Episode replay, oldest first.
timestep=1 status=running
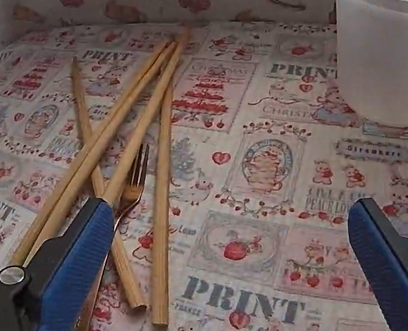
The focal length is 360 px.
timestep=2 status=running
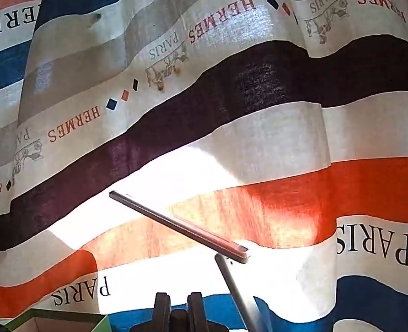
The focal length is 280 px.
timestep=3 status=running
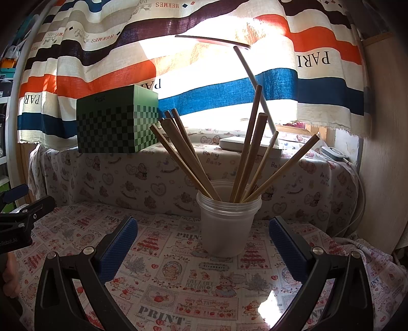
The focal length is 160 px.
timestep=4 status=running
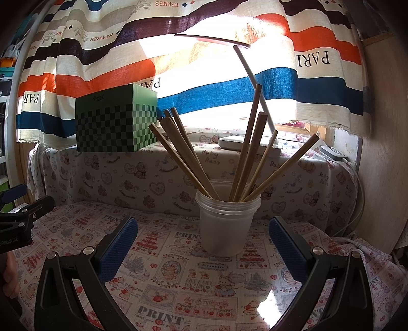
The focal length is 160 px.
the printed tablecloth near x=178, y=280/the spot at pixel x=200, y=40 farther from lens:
The spot at pixel x=200, y=40
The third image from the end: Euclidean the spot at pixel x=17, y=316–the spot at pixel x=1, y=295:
4.7 centimetres
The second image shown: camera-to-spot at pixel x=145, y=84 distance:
36.8 centimetres
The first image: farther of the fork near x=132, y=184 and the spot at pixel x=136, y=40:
The spot at pixel x=136, y=40
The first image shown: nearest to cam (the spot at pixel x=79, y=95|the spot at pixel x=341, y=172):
The spot at pixel x=341, y=172
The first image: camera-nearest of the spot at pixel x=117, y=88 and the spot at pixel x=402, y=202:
The spot at pixel x=402, y=202
